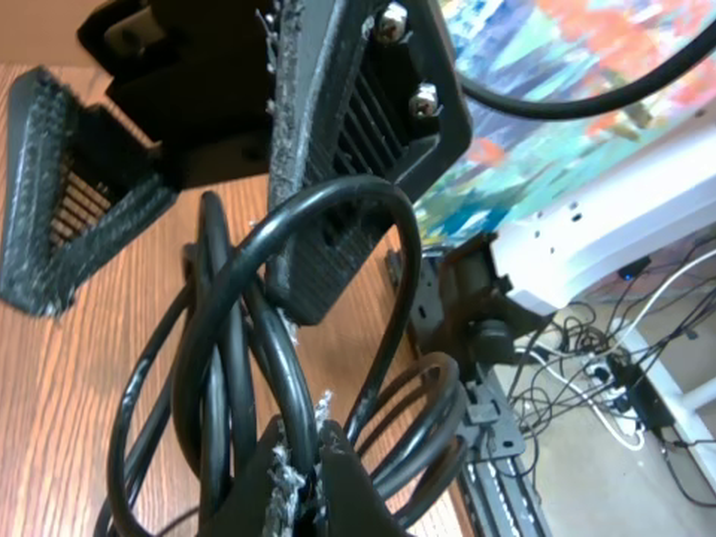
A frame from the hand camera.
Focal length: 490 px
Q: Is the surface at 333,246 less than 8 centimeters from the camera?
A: no
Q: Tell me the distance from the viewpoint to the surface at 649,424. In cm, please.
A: about 157.9 centimeters
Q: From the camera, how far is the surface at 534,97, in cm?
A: about 98.8 centimeters
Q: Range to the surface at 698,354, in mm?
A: about 1754 millimeters
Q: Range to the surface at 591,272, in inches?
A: about 13.6 inches
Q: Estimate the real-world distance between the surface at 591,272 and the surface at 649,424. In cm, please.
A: about 151.8 centimeters
